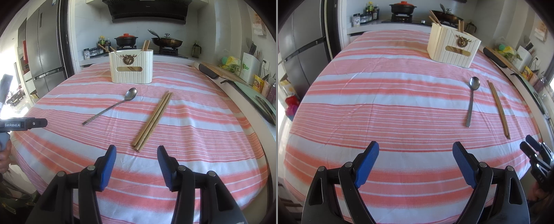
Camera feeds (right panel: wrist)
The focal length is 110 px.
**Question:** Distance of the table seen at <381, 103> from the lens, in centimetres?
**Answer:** approximately 18.5 centimetres

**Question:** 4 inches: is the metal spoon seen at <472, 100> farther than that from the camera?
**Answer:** yep

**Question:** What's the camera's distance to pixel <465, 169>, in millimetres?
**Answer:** approximately 74 millimetres

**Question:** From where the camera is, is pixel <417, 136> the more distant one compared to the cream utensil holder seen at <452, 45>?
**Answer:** nope

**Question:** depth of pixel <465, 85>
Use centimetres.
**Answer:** approximately 26.5 centimetres

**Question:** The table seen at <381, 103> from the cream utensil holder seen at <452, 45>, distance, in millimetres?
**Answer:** approximately 275 millimetres

